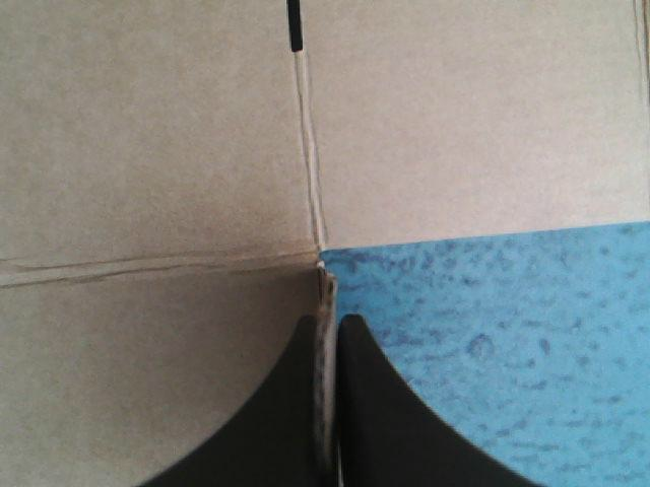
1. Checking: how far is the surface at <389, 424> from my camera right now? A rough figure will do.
Around 3 inches
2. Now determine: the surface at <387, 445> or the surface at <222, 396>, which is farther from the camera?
The surface at <222, 396>
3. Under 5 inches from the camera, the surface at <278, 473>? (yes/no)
Yes
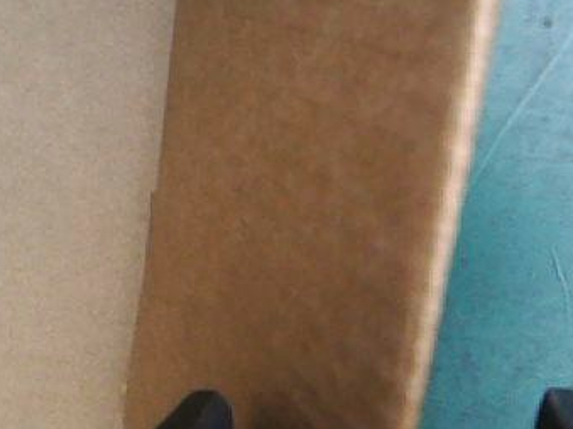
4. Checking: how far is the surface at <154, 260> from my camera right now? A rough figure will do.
Around 7 inches
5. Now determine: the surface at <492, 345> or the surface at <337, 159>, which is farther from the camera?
The surface at <492, 345>
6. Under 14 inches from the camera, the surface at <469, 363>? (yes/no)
Yes
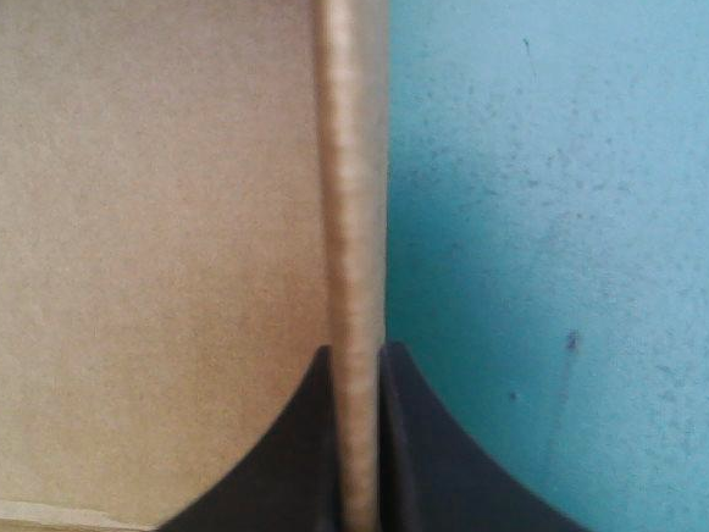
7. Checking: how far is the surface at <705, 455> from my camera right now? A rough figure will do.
Around 11 inches
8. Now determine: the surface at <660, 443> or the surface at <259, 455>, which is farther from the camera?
The surface at <660, 443>
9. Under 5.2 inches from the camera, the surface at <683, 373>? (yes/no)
No
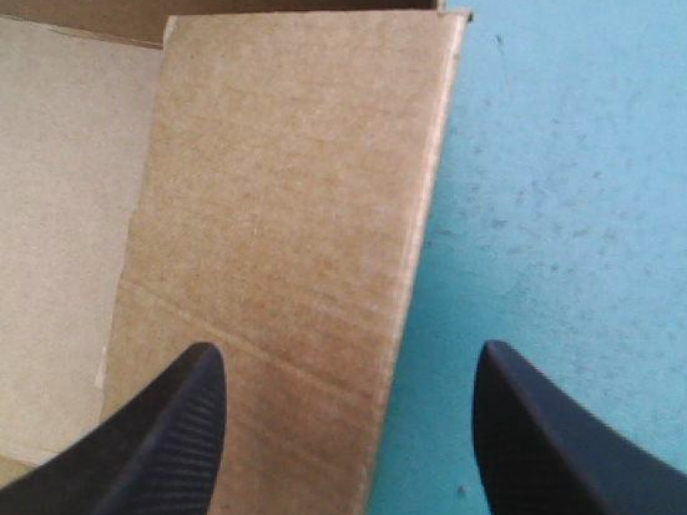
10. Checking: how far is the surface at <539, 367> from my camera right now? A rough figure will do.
Around 9 inches
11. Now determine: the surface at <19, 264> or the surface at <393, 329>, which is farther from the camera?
The surface at <19, 264>
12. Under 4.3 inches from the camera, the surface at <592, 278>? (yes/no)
No
